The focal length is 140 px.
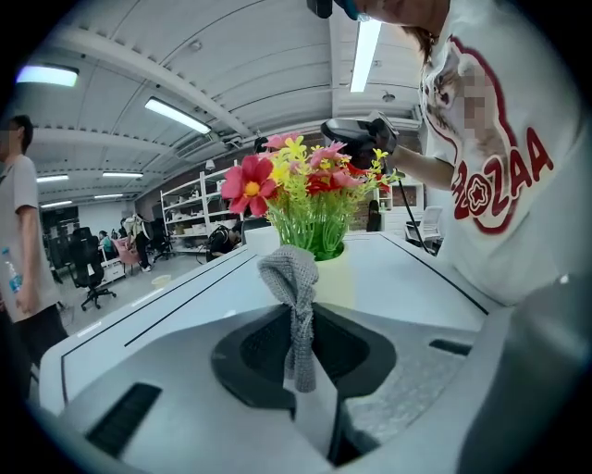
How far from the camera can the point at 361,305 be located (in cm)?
16.6

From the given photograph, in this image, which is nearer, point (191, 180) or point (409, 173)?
point (409, 173)

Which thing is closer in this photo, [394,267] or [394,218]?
[394,267]

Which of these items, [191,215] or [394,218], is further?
[191,215]

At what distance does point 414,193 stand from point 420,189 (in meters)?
0.162

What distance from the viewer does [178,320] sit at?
0.477 feet

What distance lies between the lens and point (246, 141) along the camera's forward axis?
273.2 centimetres

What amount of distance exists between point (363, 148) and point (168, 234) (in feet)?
17.561

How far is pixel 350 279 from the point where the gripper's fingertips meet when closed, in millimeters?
154

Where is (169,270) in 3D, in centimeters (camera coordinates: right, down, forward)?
(-272.7, 77.6, 231.9)

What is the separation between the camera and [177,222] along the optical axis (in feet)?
11.126

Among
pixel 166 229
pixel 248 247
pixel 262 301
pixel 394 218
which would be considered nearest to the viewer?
pixel 262 301

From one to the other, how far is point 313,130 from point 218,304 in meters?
3.349

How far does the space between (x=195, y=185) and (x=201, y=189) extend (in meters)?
0.475

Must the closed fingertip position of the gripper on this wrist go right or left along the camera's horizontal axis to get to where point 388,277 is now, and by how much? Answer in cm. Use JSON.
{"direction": "right", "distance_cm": 15.4}

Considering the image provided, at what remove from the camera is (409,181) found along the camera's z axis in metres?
2.367

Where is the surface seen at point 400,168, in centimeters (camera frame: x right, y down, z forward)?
(23.4, -15.1, 25.8)

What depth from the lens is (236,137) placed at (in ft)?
8.748

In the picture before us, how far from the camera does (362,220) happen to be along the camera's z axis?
113.67 inches

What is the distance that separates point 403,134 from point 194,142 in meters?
4.756

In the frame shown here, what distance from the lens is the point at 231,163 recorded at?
326.0cm

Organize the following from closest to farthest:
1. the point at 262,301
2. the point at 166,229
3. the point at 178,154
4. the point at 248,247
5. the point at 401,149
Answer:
the point at 262,301 < the point at 401,149 < the point at 248,247 < the point at 178,154 < the point at 166,229

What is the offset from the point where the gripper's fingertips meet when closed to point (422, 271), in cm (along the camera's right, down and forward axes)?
(23.2, 1.9, 10.2)

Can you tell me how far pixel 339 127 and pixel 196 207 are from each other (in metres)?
4.408

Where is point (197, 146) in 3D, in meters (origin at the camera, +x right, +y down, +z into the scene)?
(-2.384, -2.092, 2.585)

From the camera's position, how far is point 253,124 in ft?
8.624

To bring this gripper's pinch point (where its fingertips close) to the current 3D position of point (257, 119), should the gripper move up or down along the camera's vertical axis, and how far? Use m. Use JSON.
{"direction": "up", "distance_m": 2.548}
